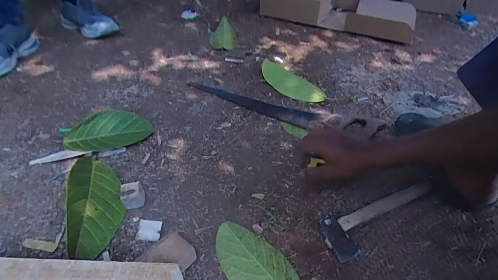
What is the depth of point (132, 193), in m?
0.516
